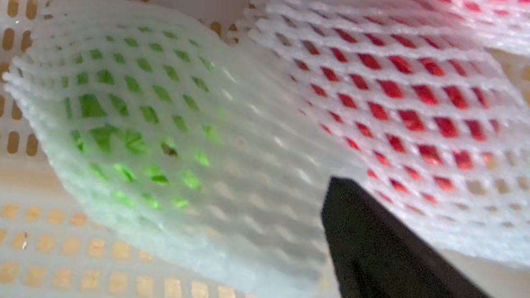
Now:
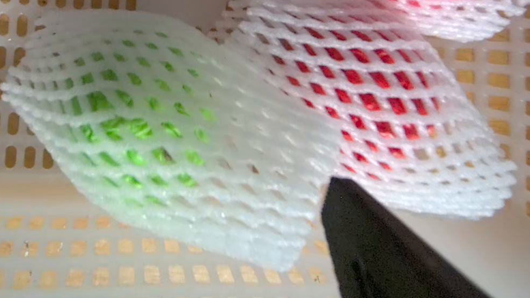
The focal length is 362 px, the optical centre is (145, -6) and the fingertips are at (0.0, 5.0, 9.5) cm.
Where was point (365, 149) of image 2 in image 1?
[404, 177]
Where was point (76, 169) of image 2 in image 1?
[68, 176]
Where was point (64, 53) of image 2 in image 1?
[66, 47]
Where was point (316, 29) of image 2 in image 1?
[348, 31]
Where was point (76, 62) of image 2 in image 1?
[75, 59]
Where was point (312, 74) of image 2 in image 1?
[341, 84]
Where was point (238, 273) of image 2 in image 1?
out of view
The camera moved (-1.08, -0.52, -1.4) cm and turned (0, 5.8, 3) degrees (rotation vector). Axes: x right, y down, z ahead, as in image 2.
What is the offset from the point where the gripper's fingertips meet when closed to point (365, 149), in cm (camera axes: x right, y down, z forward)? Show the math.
Match in image 1: (404, 177)
Lens distortion: small
Corrected for the turn = (404, 177) rotated by (0, -5.8, -3) degrees = (361, 153)
Shift in x = 361 - 365 = -4 px, too small to triangulate
Depth by eye ≈ 14.5 cm
Right of the camera ≈ 8.8 cm
Down from the camera ≈ 5.8 cm
From the fingertips = (right, down, depth) - fingertips = (8.8, 5.8, 14.5) - (0.0, 5.0, 9.5) = (8.8, 0.8, 5.0) cm
Between the fingers? no
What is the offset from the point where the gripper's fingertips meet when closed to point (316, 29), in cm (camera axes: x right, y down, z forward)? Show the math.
Match in image 1: (348, 31)
Lens distortion: small, but non-square pixels can throw off triangulation
Depth by eye ≈ 15.4 cm
Right of the camera = (x - centre x) × depth / focal length = (316 - 145) × 15.4 / 362 = 7.3 cm
Down from the camera = (y - centre y) × depth / focal length = (29 - (-6)) × 15.4 / 362 = 1.5 cm
From the fingertips = (right, down, depth) - fingertips = (7.3, 1.5, 15.4) - (0.0, 5.0, 9.5) = (7.3, -3.5, 5.9) cm
Between the fingers? no
